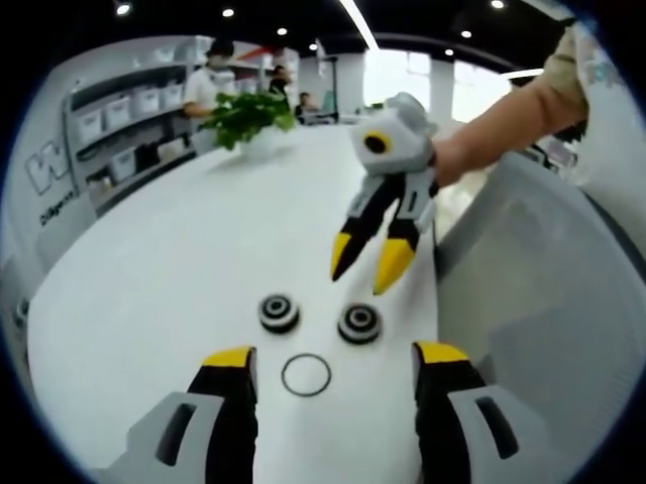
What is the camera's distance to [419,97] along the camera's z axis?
11.723ft

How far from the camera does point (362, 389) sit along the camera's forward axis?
15.8 centimetres

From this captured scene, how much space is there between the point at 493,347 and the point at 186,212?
634 mm

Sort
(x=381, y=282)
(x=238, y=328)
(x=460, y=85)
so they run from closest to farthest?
(x=381, y=282)
(x=238, y=328)
(x=460, y=85)

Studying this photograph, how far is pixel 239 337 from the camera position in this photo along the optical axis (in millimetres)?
200

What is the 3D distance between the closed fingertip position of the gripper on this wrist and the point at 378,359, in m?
0.091

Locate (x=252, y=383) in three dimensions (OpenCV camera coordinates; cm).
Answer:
(-3.6, 6.3, 8.0)

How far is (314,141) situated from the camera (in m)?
0.981

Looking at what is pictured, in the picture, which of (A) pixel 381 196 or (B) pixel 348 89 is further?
(B) pixel 348 89

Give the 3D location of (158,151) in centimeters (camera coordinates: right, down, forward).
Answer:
(-175.2, -98.8, 150.5)

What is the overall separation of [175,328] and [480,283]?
381 millimetres

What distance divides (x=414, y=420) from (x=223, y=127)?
902mm

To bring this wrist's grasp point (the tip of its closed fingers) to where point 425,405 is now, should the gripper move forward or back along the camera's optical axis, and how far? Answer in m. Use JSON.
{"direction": "back", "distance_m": 0.050}

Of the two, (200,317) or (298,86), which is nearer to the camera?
(200,317)

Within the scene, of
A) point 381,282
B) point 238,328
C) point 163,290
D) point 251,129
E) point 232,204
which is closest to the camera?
point 381,282

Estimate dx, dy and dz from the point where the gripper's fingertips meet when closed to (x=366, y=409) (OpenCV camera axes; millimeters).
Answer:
(28, 79, 27)

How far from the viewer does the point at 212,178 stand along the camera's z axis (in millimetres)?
629

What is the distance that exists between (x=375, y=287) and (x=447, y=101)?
5315 mm

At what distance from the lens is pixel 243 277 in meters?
0.270

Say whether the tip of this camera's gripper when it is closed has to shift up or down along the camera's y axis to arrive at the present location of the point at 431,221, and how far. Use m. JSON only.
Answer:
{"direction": "up", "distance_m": 0.083}

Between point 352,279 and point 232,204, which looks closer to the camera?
point 352,279

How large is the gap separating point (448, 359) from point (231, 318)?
0.221 metres

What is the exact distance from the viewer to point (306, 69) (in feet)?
11.261

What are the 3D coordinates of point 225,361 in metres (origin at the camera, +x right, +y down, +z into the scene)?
(-0.050, 0.054, 0.084)

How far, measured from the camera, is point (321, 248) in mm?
313

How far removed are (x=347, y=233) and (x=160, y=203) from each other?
65.4 cm

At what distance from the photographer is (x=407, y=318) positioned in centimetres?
21.5
